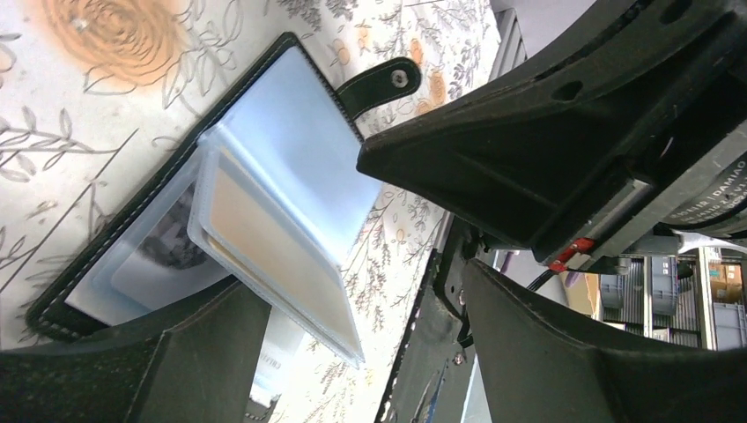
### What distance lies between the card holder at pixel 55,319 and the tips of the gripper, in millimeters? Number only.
100

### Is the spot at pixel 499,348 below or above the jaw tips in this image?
below

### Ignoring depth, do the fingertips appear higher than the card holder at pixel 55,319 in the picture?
yes

